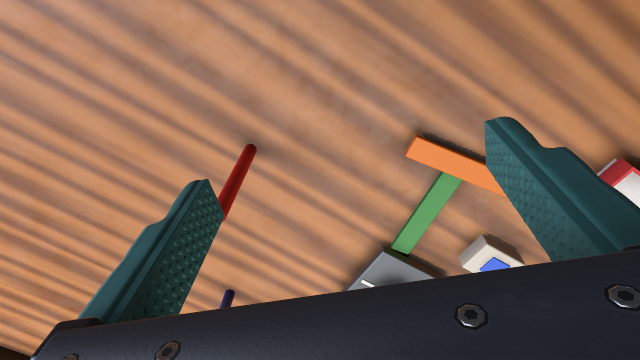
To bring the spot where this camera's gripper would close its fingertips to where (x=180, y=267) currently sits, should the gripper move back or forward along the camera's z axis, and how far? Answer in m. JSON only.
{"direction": "back", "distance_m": 0.028}

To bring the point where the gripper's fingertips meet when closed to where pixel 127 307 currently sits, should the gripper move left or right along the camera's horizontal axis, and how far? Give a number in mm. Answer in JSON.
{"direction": "left", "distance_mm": 60}

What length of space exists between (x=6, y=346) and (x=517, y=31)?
0.981 meters

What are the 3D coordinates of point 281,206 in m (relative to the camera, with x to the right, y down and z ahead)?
(-0.052, 0.036, 0.507)

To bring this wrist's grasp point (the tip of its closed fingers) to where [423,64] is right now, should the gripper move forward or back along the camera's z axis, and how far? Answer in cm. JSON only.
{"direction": "forward", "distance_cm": 24.9}

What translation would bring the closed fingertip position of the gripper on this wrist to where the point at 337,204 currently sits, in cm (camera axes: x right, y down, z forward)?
(1.4, 3.6, 34.7)

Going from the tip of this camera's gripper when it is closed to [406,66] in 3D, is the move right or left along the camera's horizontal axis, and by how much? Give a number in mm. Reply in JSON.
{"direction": "right", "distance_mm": 84}

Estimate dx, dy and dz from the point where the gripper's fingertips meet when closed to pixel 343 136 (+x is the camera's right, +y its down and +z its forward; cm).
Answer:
(1.9, -4.9, 29.7)

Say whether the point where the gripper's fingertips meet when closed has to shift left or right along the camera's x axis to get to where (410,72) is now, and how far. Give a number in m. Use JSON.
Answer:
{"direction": "right", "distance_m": 0.089}

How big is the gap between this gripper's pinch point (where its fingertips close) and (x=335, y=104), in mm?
289

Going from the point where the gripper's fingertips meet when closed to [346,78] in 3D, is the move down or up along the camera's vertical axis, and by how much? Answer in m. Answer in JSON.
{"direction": "up", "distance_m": 0.109}

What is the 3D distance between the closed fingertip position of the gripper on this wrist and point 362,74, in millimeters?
284

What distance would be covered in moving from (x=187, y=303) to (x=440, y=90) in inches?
20.00

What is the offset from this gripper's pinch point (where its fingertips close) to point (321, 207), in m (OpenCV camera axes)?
(-0.007, 0.040, 0.351)

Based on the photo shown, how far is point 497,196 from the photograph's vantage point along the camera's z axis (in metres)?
0.479

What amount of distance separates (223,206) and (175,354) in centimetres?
29.1

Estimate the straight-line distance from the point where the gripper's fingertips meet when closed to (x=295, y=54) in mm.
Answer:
286

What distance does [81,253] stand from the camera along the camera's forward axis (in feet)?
1.882

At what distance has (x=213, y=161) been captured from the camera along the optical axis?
1.566 feet

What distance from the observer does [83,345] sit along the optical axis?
7.1 cm
